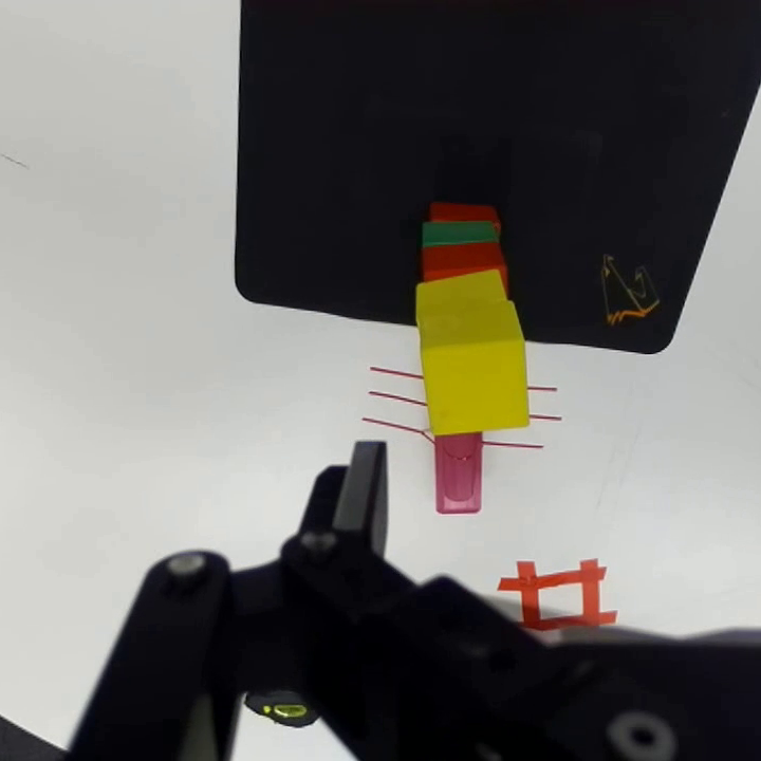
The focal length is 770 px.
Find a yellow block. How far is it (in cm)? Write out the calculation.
Location: (476, 384)
Endpoints: (467, 301), (480, 430)
Apparent span = √((480 − 467)² + (430 − 301)²) = 130 px
Actual span ≈ 6.7 cm
Depth = focal length × actual span / apparent span = 770 × 6.7 / 130 = 39.7 cm
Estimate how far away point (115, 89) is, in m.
0.540
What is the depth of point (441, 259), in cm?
46.1
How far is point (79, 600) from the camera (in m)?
0.761
